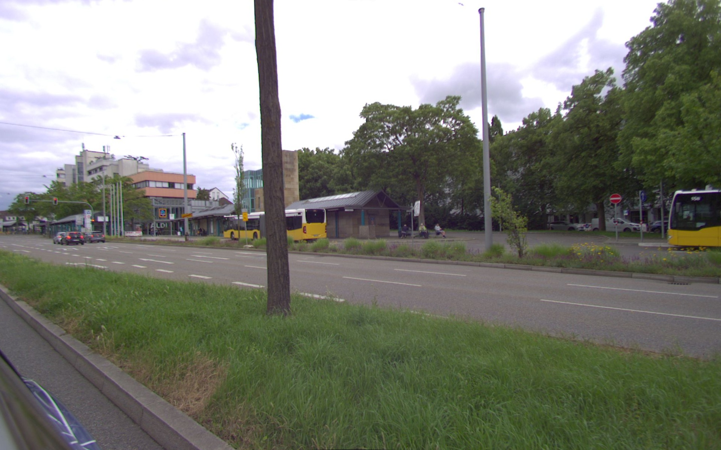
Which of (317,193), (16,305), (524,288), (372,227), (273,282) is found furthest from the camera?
(317,193)

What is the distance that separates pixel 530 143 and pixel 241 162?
34032 mm

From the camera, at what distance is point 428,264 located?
16.2m

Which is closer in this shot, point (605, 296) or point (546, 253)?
point (605, 296)

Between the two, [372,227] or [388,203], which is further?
[388,203]

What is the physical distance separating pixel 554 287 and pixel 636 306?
8.33 feet

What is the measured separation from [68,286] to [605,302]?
1092 cm

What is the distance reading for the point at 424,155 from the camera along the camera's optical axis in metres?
31.9

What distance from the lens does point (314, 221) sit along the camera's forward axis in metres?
33.9

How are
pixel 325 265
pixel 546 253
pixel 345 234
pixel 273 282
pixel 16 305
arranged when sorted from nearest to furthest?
pixel 16 305, pixel 273 282, pixel 546 253, pixel 325 265, pixel 345 234

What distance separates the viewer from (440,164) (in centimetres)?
3526

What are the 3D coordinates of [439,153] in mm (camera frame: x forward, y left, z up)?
(37504, -8431, 6831)

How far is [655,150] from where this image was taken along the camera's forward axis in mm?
20808

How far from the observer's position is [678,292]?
8.72 m

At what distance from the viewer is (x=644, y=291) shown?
348 inches

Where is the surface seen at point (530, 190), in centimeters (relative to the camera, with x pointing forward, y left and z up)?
(4547, -2131, 391)

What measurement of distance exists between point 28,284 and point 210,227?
172 ft

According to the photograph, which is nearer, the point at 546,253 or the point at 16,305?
the point at 16,305

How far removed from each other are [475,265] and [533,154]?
36408 mm

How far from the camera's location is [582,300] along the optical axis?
7882mm

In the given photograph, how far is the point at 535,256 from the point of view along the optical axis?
14.0 metres

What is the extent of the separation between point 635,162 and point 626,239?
212 inches

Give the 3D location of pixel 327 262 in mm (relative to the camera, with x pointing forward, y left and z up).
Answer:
(17716, 1292, -1788)
